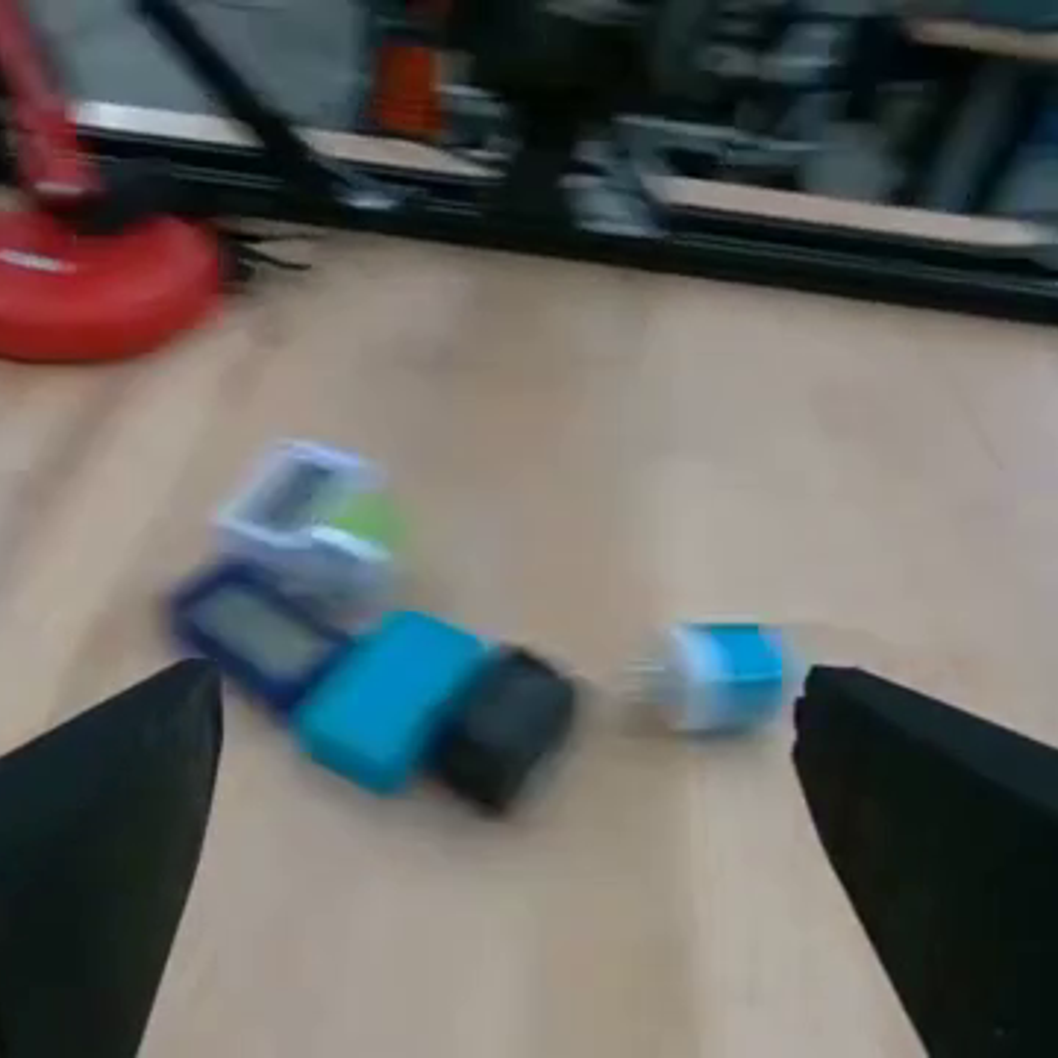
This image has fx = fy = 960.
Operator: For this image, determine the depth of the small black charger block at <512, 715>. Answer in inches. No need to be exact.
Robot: ~11 in
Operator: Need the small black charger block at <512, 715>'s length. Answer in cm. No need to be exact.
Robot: ~5 cm
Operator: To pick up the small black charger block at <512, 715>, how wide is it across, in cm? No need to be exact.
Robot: ~3 cm
